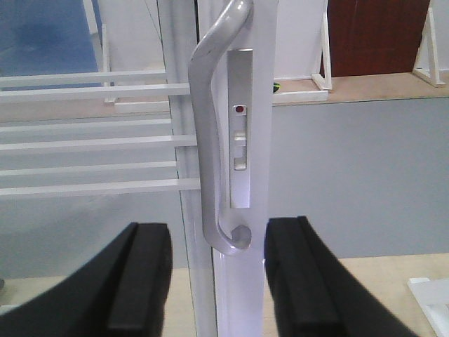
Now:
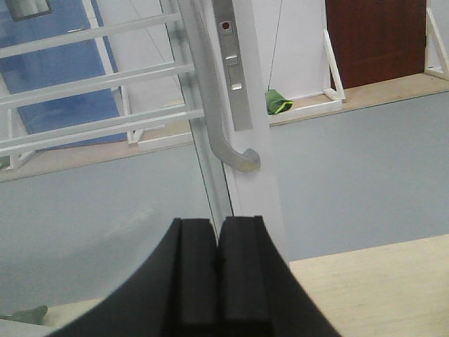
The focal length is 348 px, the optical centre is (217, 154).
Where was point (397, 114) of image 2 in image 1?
[379, 116]
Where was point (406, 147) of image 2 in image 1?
[382, 154]
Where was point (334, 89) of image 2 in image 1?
[323, 76]
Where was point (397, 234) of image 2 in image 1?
[359, 248]
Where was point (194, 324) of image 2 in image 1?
on the gripper
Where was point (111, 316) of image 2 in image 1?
on the gripper
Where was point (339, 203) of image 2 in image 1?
[310, 206]
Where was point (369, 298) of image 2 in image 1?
hidden
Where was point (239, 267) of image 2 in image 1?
on the gripper
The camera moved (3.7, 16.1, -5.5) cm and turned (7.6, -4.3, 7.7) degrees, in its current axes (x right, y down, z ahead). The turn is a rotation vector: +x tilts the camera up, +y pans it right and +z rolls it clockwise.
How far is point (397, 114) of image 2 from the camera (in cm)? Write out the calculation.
Same point in image 1: (379, 116)
Lens distortion: small
Without the rotation = (379, 116) rotated by (-7.6, 4.3, -7.7) degrees = (406, 138)
Shift in y = 138 − 114 = 24 px
Pixels from centre = 138 − 154 = -16 px
Depth = (focal length × move down − pixels from centre × move ahead) / shift = (348 × 16.1 − (-16) × (-5.5)) / 24 = (5602.8 − 88) / 24 = 5514.8 / 24 = 229.8 cm
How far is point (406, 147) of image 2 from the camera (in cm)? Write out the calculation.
Same point in image 1: (382, 154)
Lens distortion: small
Without the rotation = (382, 154) rotated by (-7.6, 4.3, -7.7) degrees = (418, 176)
Shift in y = 176 − 147 = 29 px
Pixels from centre = 176 − 154 = 22 px
Depth = (focal length × move down − pixels from centre × move ahead) / shift = (348 × 16.1 − 22 × (-5.5)) / 29 = (5602.8 − (-121)) / 29 = 5723.8 / 29 = 197.4 cm
